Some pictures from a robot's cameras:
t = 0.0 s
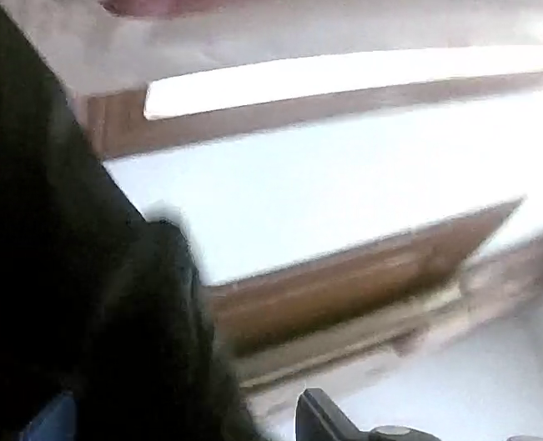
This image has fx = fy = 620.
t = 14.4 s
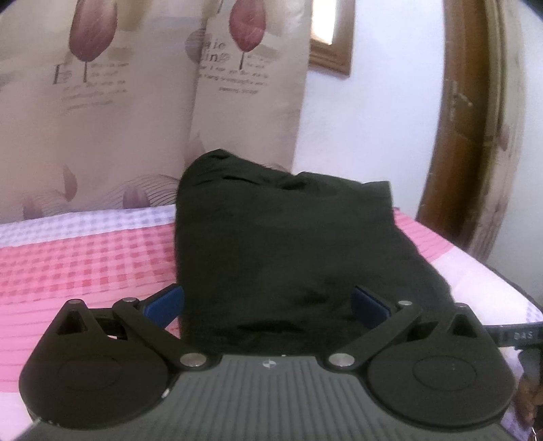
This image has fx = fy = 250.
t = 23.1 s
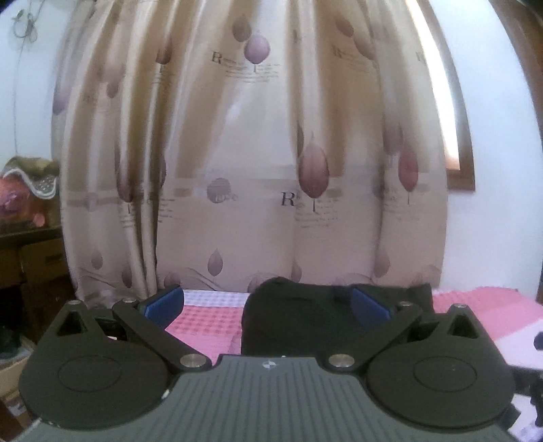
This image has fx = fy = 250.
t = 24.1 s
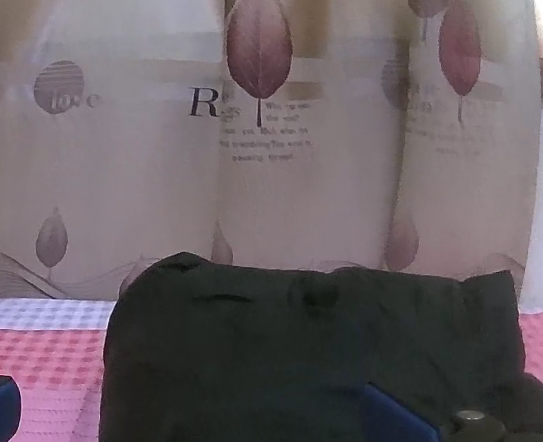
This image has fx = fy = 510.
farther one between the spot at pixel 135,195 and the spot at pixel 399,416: the spot at pixel 135,195
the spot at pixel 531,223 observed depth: 73.2 cm
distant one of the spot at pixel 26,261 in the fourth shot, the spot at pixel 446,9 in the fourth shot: the spot at pixel 26,261 in the fourth shot
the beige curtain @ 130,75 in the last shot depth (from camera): 67.3 cm
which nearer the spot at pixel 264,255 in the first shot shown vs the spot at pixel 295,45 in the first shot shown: the spot at pixel 295,45 in the first shot shown
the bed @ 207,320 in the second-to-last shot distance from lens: 58.3 cm
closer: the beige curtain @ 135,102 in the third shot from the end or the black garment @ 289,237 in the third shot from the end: the black garment
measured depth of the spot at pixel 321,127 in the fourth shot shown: 67.7 cm
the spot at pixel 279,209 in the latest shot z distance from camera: 69.7 cm
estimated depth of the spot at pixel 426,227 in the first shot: 142.2 cm
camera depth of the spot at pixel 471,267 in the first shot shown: 196.5 cm
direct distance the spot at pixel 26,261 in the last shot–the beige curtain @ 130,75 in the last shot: 32.5 cm
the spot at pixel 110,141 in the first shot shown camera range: 64.4 cm
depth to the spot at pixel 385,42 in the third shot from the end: 51.0 cm
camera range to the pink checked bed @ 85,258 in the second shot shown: 30.4 cm
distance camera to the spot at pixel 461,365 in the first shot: 223.8 cm
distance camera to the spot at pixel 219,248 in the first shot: 103.4 cm
